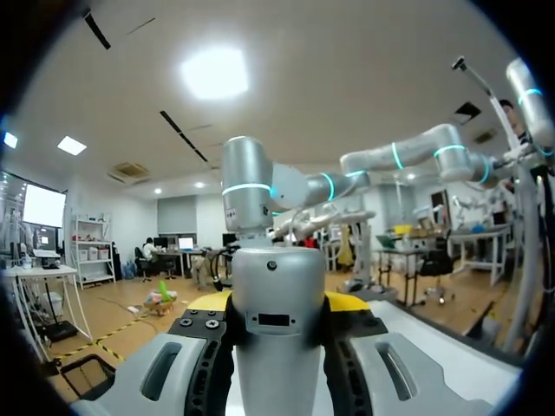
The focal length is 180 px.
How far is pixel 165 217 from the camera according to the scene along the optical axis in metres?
4.833

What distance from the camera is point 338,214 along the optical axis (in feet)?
4.881

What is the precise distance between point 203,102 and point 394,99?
8.142 ft

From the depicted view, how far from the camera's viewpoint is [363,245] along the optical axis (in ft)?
6.756

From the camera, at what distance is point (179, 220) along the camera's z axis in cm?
488.2

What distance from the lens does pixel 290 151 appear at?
3424 mm

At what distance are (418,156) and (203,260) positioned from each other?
142.52 inches

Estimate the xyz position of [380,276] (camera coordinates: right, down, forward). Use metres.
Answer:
(1.337, 0.849, 2.144)

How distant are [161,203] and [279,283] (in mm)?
6106

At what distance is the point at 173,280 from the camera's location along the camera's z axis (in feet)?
12.570

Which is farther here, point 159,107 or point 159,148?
point 159,148

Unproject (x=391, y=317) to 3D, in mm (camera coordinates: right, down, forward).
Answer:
(296, 279, 374)

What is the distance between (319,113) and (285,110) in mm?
487

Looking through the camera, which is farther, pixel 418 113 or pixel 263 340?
pixel 418 113

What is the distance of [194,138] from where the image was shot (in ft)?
8.359

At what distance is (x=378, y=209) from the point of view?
441.6 centimetres

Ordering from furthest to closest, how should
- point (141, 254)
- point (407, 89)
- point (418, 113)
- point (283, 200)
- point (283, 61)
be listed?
point (141, 254) > point (418, 113) > point (407, 89) > point (283, 61) > point (283, 200)

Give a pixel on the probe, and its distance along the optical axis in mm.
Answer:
[277, 339], 70 mm
